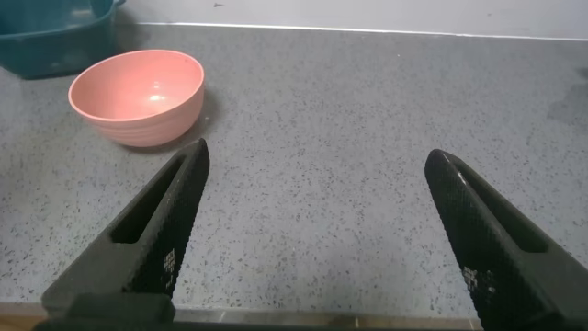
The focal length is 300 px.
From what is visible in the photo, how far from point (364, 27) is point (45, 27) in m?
0.611

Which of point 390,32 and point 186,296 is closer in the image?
point 186,296

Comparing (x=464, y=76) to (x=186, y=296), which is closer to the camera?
(x=186, y=296)

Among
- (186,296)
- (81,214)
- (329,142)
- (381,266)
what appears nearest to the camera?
(186,296)

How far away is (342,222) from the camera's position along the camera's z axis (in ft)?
1.006

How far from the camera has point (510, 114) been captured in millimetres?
442

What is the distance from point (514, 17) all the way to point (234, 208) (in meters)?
0.678

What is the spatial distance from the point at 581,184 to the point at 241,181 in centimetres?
40.2

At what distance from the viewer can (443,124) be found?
42.1 cm

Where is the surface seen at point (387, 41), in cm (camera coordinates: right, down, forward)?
(19.1, -25.4, 59.4)

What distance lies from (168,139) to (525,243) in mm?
355

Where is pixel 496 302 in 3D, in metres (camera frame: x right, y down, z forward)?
(0.054, 0.035, 0.078)

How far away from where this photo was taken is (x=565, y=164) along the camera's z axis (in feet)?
1.226

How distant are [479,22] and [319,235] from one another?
598 mm

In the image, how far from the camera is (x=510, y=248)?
0.075 metres

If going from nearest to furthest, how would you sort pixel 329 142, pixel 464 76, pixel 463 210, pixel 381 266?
pixel 463 210 → pixel 381 266 → pixel 329 142 → pixel 464 76

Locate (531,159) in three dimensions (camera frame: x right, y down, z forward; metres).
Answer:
(0.306, -0.012, 0.377)

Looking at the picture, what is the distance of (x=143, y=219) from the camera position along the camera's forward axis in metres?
0.086

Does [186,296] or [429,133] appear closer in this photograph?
[186,296]

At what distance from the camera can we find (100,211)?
0.308 metres

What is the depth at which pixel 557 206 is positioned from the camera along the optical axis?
12.89 inches

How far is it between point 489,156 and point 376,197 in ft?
0.569

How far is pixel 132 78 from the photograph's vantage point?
39.9 cm
